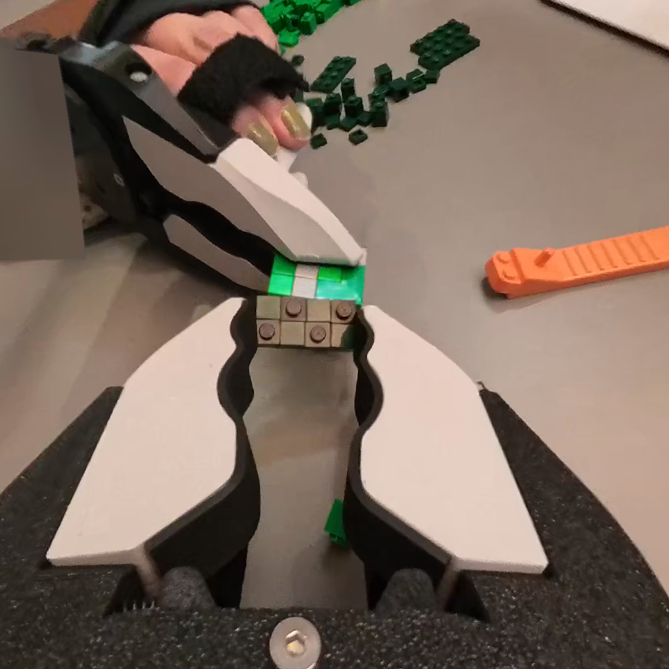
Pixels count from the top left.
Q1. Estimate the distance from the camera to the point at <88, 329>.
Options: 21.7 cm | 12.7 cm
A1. 21.7 cm

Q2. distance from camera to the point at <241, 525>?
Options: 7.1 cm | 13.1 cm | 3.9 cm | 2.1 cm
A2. 7.1 cm

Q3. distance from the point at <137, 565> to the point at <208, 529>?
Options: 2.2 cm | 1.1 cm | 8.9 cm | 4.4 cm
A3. 1.1 cm

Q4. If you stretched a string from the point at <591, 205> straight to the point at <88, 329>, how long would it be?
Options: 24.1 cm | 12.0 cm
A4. 24.1 cm

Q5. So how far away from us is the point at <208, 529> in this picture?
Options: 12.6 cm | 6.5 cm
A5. 6.5 cm

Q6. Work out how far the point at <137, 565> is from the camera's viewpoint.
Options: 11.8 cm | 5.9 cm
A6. 5.9 cm

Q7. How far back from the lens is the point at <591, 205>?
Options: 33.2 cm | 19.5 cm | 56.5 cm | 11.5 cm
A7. 19.5 cm

